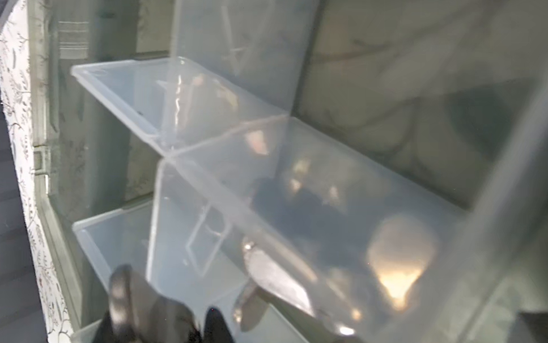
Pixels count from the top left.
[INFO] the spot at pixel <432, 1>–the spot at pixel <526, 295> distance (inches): 2.7
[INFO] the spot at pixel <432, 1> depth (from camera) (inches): 4.1
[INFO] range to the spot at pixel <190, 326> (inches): 3.5
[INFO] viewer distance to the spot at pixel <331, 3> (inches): 4.7
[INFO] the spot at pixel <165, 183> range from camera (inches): 4.1
